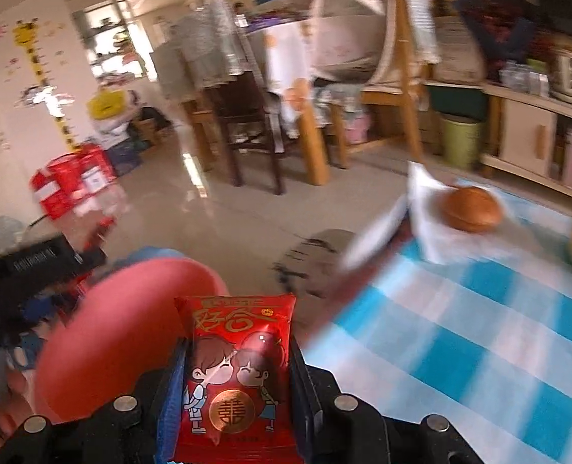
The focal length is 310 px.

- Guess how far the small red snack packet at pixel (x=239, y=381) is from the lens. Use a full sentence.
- The camera's distance to the small red snack packet at pixel (x=239, y=381) comes out to 9 centimetres.
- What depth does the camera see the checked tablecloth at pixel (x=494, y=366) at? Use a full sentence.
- Measured from the camera, the checked tablecloth at pixel (x=494, y=366) is 19 centimetres away.
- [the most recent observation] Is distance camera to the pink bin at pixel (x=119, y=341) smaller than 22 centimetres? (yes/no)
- No
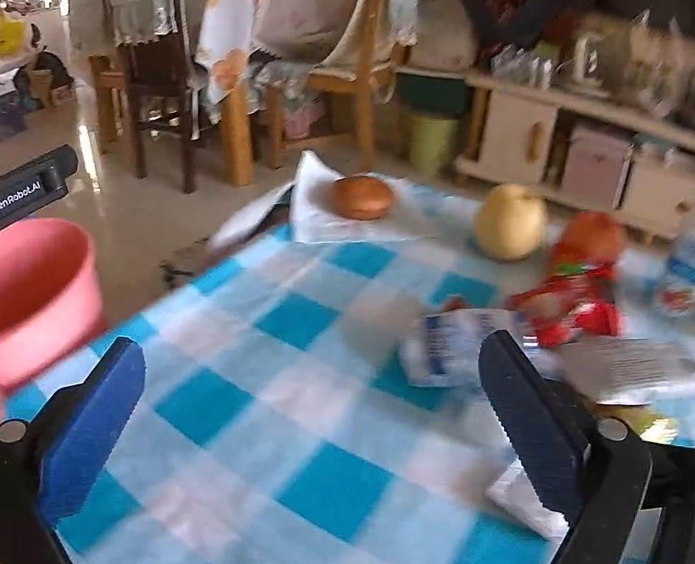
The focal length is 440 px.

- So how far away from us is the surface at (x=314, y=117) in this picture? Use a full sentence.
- The surface at (x=314, y=117) has a depth from the camera of 191 centimetres.
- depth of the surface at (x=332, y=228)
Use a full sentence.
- The surface at (x=332, y=228) sits 48 centimetres from the camera.
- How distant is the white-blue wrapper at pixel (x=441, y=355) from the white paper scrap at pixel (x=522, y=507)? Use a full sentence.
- The distance from the white paper scrap at pixel (x=522, y=507) to the white-blue wrapper at pixel (x=441, y=355) is 12 centimetres.
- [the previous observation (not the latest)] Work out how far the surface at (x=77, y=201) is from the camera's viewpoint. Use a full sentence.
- The range from the camera to the surface at (x=77, y=201) is 236 centimetres.
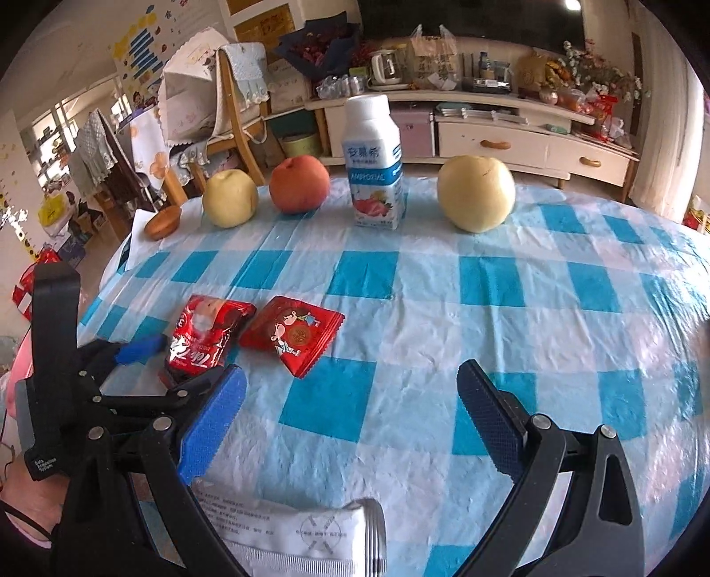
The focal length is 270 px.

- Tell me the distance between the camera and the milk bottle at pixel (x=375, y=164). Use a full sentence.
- The picture puts the milk bottle at pixel (x=375, y=164) at a depth of 23 centimetres.
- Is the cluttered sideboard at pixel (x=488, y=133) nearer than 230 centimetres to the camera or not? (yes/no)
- Yes
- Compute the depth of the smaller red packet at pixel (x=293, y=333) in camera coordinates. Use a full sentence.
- The range from the camera to the smaller red packet at pixel (x=293, y=333) is 18 centimetres.
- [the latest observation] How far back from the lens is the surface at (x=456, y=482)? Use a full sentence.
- From the lens, the surface at (x=456, y=482) is about 12 centimetres away.
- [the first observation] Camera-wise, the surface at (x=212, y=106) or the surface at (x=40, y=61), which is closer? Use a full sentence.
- Between the surface at (x=212, y=106) and the surface at (x=40, y=61), the lens is nearest to the surface at (x=212, y=106).
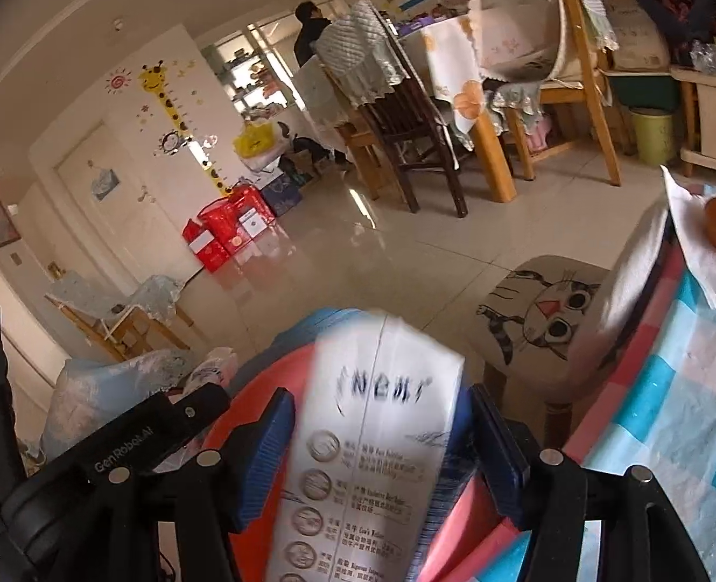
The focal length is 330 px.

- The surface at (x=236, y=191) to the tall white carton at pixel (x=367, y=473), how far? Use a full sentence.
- The estimated distance from the tall white carton at pixel (x=367, y=473) to the surface at (x=236, y=191) is 305 centimetres.
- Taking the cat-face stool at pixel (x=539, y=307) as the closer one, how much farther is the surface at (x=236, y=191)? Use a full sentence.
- From the camera, the surface at (x=236, y=191) is more distant than the cat-face stool at pixel (x=539, y=307) by 231 centimetres.
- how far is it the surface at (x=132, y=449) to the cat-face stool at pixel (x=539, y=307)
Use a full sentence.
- As the crow flies, the surface at (x=132, y=449) to the cat-face stool at pixel (x=539, y=307) is 52 centimetres.
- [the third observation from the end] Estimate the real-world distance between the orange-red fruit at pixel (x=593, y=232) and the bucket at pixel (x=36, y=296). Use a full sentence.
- The real-world distance between the orange-red fruit at pixel (x=593, y=232) and the bucket at pixel (x=36, y=296) is approximately 62 centimetres.
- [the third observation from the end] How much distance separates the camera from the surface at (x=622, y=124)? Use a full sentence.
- The camera sees the surface at (x=622, y=124) at a depth of 120 centimetres.
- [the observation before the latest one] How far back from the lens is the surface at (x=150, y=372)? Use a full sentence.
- The camera sees the surface at (x=150, y=372) at a depth of 20 centimetres.
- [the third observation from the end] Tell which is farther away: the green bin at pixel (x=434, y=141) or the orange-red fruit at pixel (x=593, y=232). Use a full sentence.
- Seen from the camera, of the green bin at pixel (x=434, y=141) and the orange-red fruit at pixel (x=593, y=232) the further one is the green bin.
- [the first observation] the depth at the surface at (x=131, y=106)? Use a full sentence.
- Along the camera's viewing axis, the surface at (x=131, y=106) is 270 centimetres out.
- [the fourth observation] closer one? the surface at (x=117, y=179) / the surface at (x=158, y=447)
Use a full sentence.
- Looking at the surface at (x=117, y=179) and the surface at (x=158, y=447), the camera sits closer to the surface at (x=158, y=447).
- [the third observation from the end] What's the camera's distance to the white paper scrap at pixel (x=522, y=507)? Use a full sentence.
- The camera's distance to the white paper scrap at pixel (x=522, y=507) comes out to 22 centimetres.
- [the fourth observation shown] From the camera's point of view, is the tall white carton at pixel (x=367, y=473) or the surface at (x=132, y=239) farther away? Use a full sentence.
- When the surface at (x=132, y=239) and the tall white carton at pixel (x=367, y=473) are compared by camera distance, the farther is the surface at (x=132, y=239).
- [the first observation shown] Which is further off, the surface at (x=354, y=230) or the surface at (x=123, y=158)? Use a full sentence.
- Of the two, the surface at (x=354, y=230) and the surface at (x=123, y=158), the farther is the surface at (x=123, y=158).
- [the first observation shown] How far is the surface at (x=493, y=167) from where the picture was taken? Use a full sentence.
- Along the camera's viewing axis, the surface at (x=493, y=167) is 117 centimetres out.
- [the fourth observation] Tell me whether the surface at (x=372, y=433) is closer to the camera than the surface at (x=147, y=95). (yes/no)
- Yes
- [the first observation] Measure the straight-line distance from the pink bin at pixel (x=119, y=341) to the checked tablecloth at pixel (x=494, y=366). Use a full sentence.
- Between the pink bin at pixel (x=119, y=341) and the checked tablecloth at pixel (x=494, y=366), the distance is 40 centimetres.
